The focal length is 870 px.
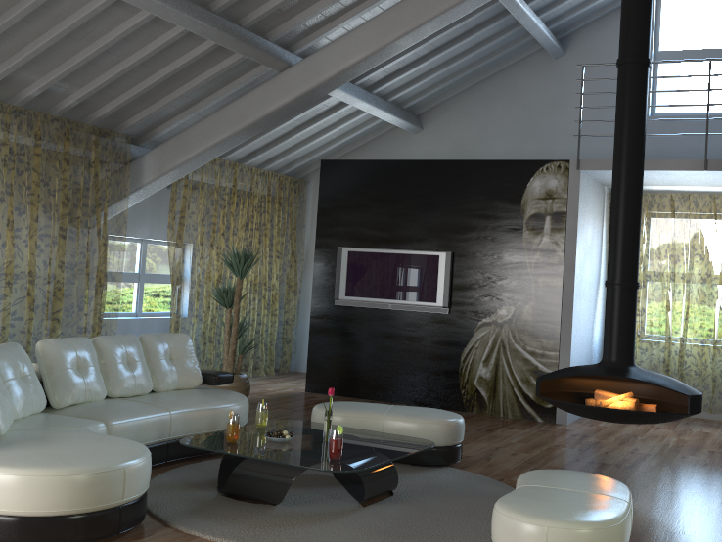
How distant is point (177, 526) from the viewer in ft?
14.4

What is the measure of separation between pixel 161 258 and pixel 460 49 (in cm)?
440

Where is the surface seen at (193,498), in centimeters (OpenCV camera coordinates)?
(-93, 126, 492)

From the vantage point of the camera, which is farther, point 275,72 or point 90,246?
point 90,246

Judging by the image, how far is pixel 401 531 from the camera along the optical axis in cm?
448

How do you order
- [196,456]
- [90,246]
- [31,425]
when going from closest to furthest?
[31,425] → [196,456] → [90,246]

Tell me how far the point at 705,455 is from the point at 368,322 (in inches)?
147

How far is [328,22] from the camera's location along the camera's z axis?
813cm

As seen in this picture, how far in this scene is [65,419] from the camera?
5.13 meters

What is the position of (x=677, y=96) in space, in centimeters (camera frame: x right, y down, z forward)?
(364, -201, 976)

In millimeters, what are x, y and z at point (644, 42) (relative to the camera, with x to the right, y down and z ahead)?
(2051, -1655, 6143)

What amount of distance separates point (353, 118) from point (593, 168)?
128 inches

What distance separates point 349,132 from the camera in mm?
10922

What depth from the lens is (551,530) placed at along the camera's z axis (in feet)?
11.7

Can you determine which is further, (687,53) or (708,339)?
(708,339)

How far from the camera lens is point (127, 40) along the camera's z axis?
23.9 ft

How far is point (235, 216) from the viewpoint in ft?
56.5

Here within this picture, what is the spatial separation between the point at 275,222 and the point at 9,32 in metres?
15.1

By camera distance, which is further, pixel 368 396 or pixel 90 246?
pixel 90 246

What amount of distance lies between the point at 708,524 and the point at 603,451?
7.01 ft

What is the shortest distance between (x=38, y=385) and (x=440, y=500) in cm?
247

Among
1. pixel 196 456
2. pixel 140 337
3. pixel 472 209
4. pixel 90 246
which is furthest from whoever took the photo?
pixel 90 246

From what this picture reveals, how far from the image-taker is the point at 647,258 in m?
14.4
